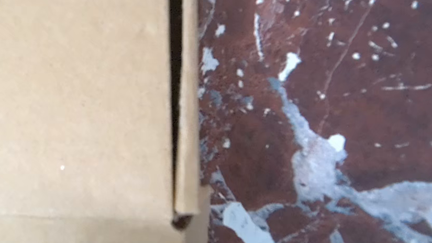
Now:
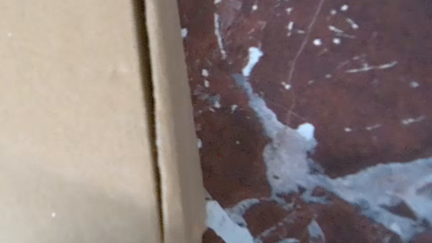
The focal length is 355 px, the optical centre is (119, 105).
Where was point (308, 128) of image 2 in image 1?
[339, 139]
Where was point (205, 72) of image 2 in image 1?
[239, 71]
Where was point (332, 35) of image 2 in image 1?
[372, 51]
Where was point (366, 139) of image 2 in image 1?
[394, 156]
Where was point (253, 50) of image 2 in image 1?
[291, 55]
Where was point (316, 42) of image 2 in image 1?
[355, 55]
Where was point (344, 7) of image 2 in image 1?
[386, 25]
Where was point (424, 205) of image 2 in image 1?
out of view
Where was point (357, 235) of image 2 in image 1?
out of view
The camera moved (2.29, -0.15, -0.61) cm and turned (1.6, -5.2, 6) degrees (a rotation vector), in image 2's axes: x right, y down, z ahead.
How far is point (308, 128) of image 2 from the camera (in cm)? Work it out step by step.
Match in image 1: (339, 139)
Lens distortion: small
Without the rotation = (339, 139) rotated by (-1.6, 5.2, -6) degrees = (390, 125)
Disparity in x = 390 - 308 = 82 px
Pixels from centre = 390 - 119 = 271 px
Depth = (focal length * move right - pixels from centre * move ahead) / disparity = (355 * 2.29 - 271 * (-0.61)) / 82 = (812.95 - (-165.31)) / 82 = 978.26 / 82 = 11.9 cm
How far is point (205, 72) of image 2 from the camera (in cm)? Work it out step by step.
Match in image 1: (239, 71)
Lens distortion: small
Without the rotation = (239, 71) rotated by (-1.6, 5.2, -6) degrees = (272, 65)
Disparity in x = 272 - 205 = 67 px
Pixels from centre = 272 - 119 = 153 px
Depth = (focal length * move right - pixels from centre * move ahead) / disparity = (355 * 2.29 - 153 * (-0.61)) / 67 = (812.95 - (-93.33)) / 67 = 906.28 / 67 = 13.5 cm
